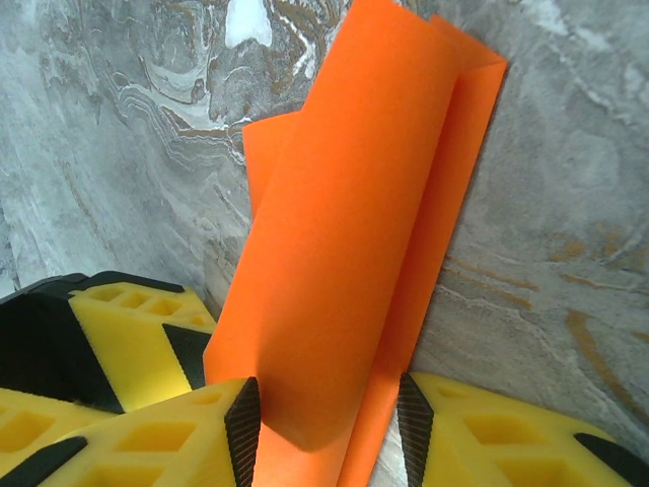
> Is the spot at pixel [330, 216] set back farther from the camera than the spot at pixel [159, 100]? Return a boolean.
False
> So how far away from us is the spot at pixel [291, 268] in this picture?
0.080 metres.
> How distant is the spot at pixel [330, 216] from the spot at pixel [128, 432]?
0.050 metres.
> What is the direct line distance between the spot at pixel [159, 100] and the spot at pixel [291, 268]?
0.109 metres.
> depth check: the spot at pixel [532, 303] vs the spot at pixel [132, 156], which is farther
The spot at pixel [132, 156].
> Tell me the distance from the viewpoint to the spot at pixel [245, 49].
0.110 metres.
> Are the camera and the spot at pixel [128, 432] less than 0.05 metres apart? Return a boolean.
False
> Estimate, in the real 3D scene, the distance from the spot at pixel [532, 303] to the spot at pixel [132, 156].
0.175 metres.
